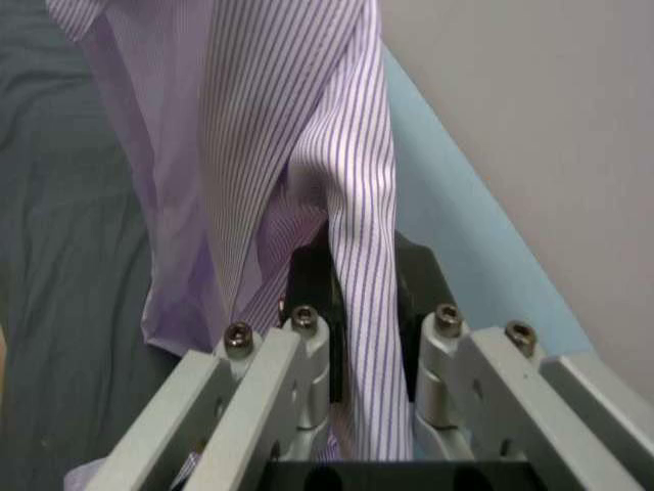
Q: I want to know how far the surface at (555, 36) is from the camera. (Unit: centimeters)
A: 53.4
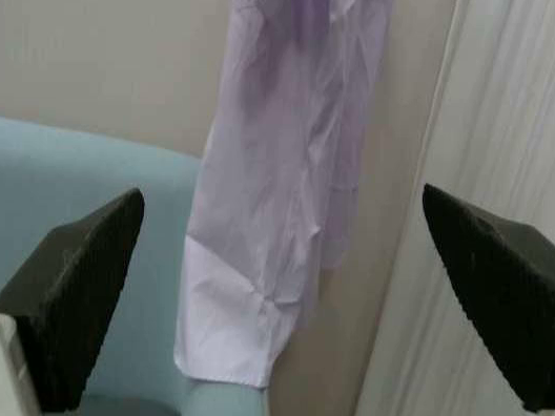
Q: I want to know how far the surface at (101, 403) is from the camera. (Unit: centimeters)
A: 65.6
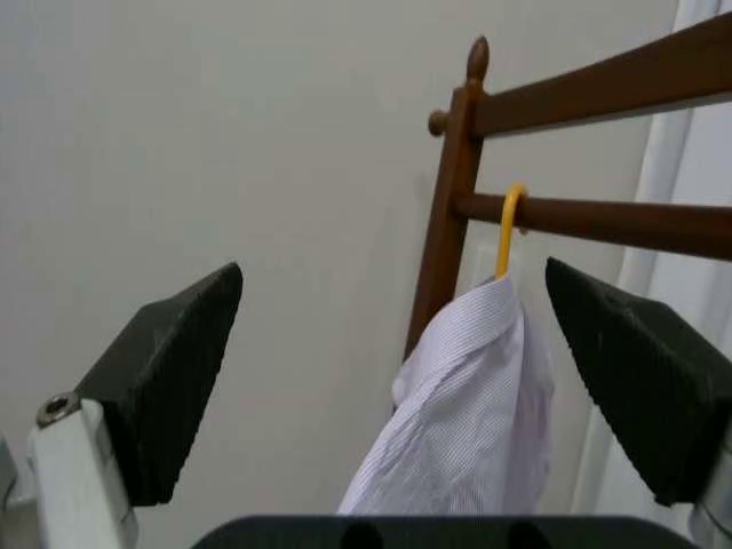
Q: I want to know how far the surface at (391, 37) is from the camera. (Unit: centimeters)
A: 51.9
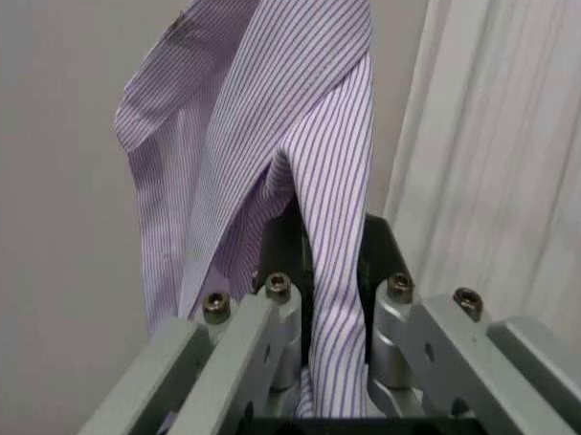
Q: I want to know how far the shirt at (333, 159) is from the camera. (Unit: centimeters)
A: 11.3
